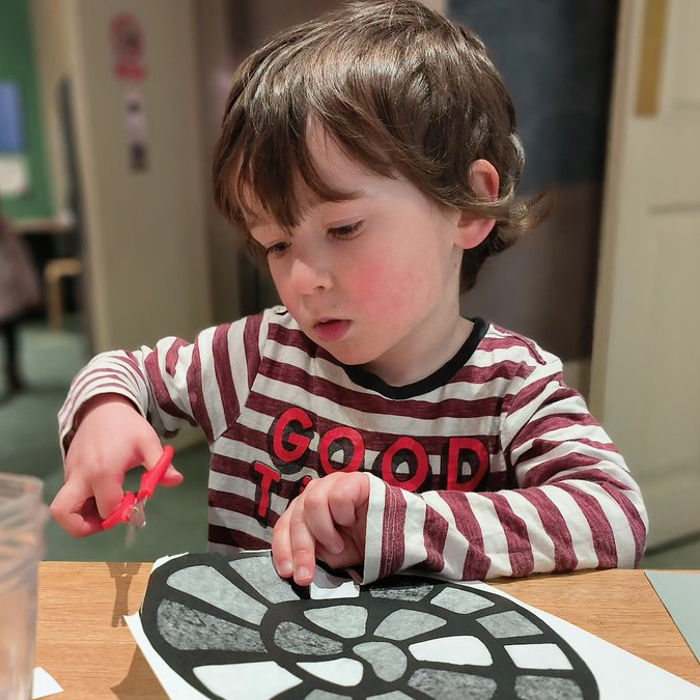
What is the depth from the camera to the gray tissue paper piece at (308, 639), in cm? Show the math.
Edge pixels: (277, 626), (340, 653)
Actual size across the view ≈ 3.4 cm
Apparent size = √((340 − 277)² + (653 − 626)²) = 69 px
Focal length ≈ 880 px
Distance from the camera = focal length × actual size / apparent size = 880 × 3.4 / 69 = 43.4 cm
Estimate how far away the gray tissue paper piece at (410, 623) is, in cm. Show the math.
Edge pixels: (375, 636), (435, 615)
Actual size across the view ≈ 3.4 cm
Apparent size = √((435 − 375)² + (636 − 615)²) = 64 px
Distance from the camera = focal length × actual size / apparent size = 880 × 3.4 / 64 = 46.8 cm
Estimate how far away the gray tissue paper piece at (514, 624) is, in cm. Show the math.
Edge pixels: (479, 618), (542, 633)
Actual size across the view ≈ 3.4 cm
Apparent size = √((542 − 479)² + (633 − 618)²) = 65 px
Distance from the camera = focal length × actual size / apparent size = 880 × 3.4 / 65 = 46.0 cm
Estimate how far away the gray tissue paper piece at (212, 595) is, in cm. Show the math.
Edge pixels: (175, 571), (265, 612)
Actual size across the view ≈ 5.4 cm
Apparent size = √((265 − 175)² + (612 − 571)²) = 99 px
Distance from the camera = focal length × actual size / apparent size = 880 × 5.4 / 99 = 48.0 cm
